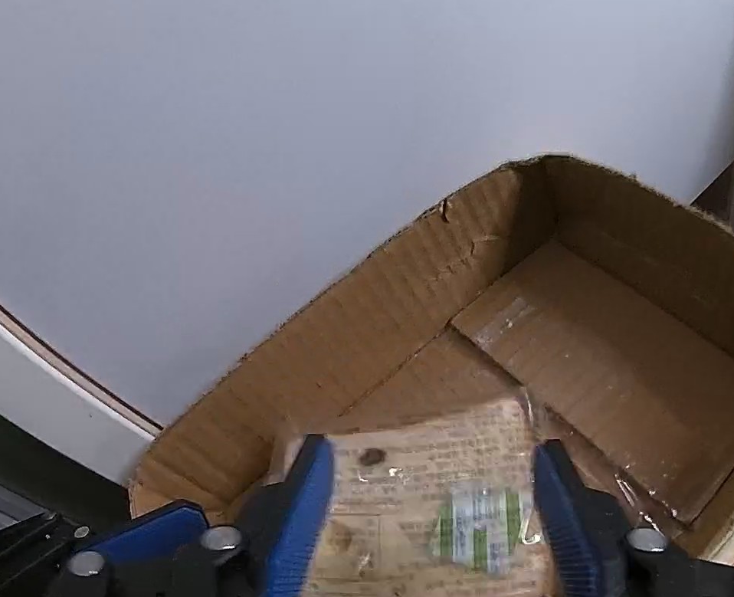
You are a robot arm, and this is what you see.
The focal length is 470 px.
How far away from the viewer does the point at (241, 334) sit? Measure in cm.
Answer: approximately 22.8 centimeters
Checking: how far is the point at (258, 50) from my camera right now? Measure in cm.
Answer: approximately 16.2 centimeters
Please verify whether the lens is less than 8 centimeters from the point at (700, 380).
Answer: no
